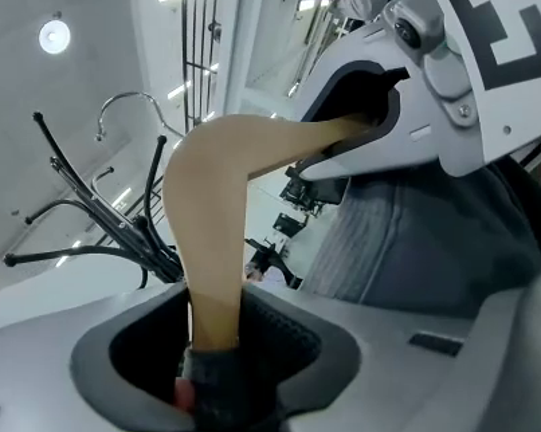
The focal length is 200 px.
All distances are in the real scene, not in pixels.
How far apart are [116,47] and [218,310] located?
543.0 centimetres

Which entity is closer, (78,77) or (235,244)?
(235,244)

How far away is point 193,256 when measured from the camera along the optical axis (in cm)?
9.4

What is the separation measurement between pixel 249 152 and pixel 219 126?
0.022 meters

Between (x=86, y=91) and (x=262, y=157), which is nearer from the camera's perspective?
(x=262, y=157)

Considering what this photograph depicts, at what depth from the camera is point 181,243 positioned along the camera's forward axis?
0.306ft

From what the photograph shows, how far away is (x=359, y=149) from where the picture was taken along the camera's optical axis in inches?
4.96

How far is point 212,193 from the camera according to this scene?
0.327ft

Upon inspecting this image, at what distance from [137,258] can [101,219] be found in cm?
11.7

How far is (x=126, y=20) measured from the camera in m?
2.323

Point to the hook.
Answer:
(133, 93)

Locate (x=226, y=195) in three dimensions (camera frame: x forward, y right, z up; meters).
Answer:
(0.102, -0.022, 0.011)

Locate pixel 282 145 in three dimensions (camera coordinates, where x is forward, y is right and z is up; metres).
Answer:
(0.121, 0.008, 0.042)

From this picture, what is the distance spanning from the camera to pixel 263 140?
0.115 meters

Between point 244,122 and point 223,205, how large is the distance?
0.169ft

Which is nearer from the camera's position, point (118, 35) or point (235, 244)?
point (235, 244)

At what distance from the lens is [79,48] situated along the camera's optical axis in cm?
194.3

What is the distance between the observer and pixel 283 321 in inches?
2.98
